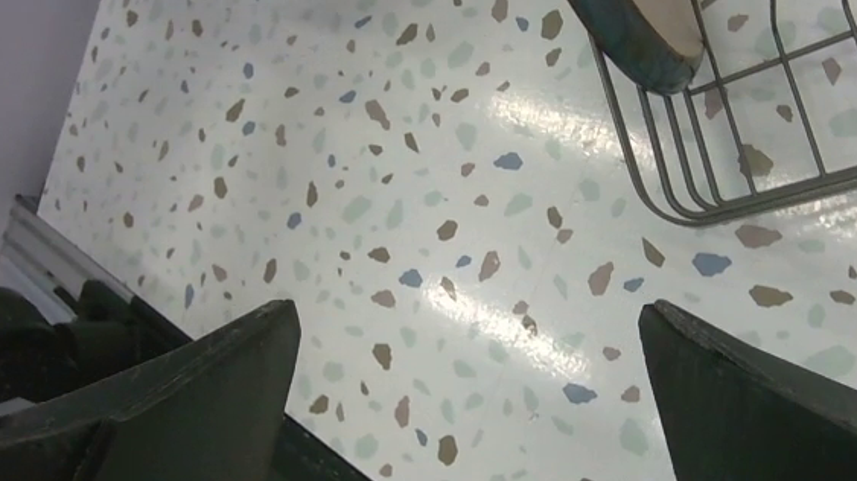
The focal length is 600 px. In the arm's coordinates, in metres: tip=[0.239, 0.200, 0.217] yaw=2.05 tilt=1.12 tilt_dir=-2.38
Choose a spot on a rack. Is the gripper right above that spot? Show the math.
Rack: pixel (667, 146)
Spot straight below the gripper: (659, 326)
Gap right in the image: about 0.010 m
Gap up in the image: about 0.098 m
Image right, in the arm's axes = (cos(yaw), sin(yaw)) = (cos(2.05), sin(2.05)) = (-0.461, 0.887)
Image up, in the arm's axes = (-sin(yaw), cos(yaw)) = (-0.887, -0.461)
Move = gap right * image right + gap up * image up = 0.010 * (-0.461, 0.887) + 0.098 * (-0.887, -0.461) = (-0.092, -0.036) m
Goal = tip + move = (0.239, 0.200) + (-0.092, -0.036) = (0.147, 0.164) m
Distance to move = sqrt((-0.092)^2 + (-0.036)^2) = 0.099 m
Lined up (within 0.02 m)? 0.099 >= 0.02, so no
